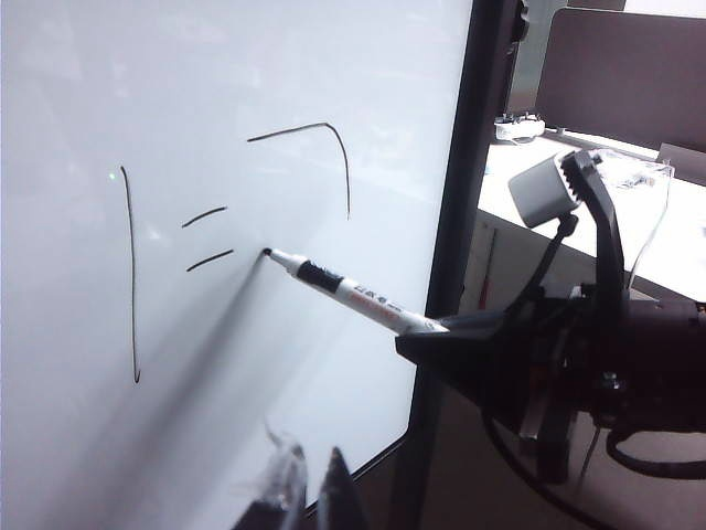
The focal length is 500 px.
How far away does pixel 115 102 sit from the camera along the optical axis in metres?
0.229

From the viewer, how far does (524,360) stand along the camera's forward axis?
231 mm

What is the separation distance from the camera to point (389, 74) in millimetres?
343

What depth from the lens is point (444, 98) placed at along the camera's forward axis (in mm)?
394

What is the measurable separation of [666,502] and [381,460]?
1.114m

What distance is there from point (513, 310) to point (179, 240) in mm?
182

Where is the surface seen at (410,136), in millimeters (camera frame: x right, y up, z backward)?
(37, 99, -383)

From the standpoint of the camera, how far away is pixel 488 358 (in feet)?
0.805

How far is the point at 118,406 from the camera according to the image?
0.292 meters

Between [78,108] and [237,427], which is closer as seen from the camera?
[78,108]

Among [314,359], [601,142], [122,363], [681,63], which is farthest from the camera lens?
[601,142]

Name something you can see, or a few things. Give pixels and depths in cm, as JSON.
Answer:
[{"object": "answer", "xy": [328, 125], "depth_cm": 32.1}]

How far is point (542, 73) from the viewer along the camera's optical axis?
4.992 ft

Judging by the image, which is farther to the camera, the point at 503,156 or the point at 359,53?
the point at 503,156

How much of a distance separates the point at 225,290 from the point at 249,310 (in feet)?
0.089

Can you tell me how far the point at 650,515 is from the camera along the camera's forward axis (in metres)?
1.248

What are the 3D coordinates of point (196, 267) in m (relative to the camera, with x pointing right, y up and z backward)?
(-0.097, -0.001, -0.293)

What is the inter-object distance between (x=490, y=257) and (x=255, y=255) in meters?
1.134
